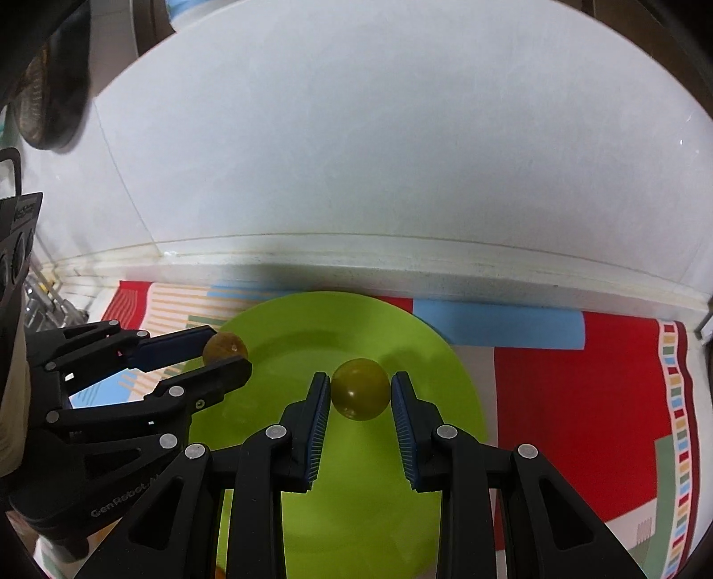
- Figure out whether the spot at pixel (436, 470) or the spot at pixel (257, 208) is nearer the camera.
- the spot at pixel (436, 470)
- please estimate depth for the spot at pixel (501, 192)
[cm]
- 15.1cm
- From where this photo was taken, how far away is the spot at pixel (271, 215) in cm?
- 19.8cm
